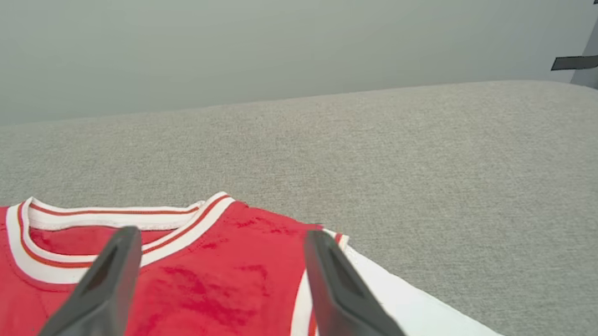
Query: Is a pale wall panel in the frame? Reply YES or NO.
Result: YES
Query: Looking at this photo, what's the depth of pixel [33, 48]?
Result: about 22.9 inches
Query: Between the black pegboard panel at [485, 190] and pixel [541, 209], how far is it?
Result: The camera can't see the black pegboard panel from here.
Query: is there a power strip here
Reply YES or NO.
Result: NO
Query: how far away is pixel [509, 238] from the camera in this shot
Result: about 11.0 inches
